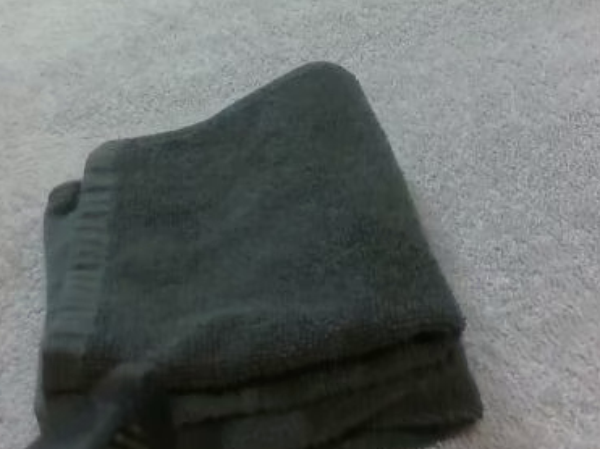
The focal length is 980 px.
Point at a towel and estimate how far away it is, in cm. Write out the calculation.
Pixel: (241, 251)
Endpoints: (41, 381), (421, 233)
Size in the image = sqrt((421 - 41)**2 + (381 - 233)**2) = 408 px
Physical size ~ 13.8 cm
Depth = focal length * physical size / size in the image = 980 * 13.8 / 408 = 33.1 cm
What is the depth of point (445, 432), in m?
0.337
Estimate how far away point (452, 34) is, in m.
0.486
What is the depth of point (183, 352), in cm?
32.0
